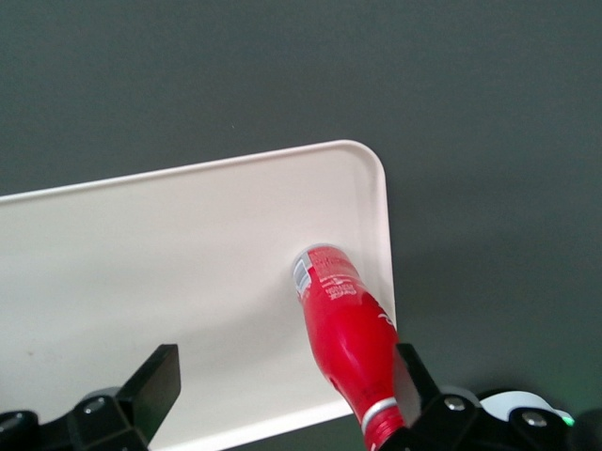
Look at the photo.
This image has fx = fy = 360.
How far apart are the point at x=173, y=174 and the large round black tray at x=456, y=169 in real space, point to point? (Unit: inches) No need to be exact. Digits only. Can't see any large round black tray
Find the coke bottle and give the pixel. x=346, y=340
What's the range from the camera to the point at x=404, y=417? (Unit: inches) No need to be exact. Digits only. 5
Checking: how far is the point at x=150, y=152 from my camera right now? (Unit: inches) No need to be exact. Digits only. 11
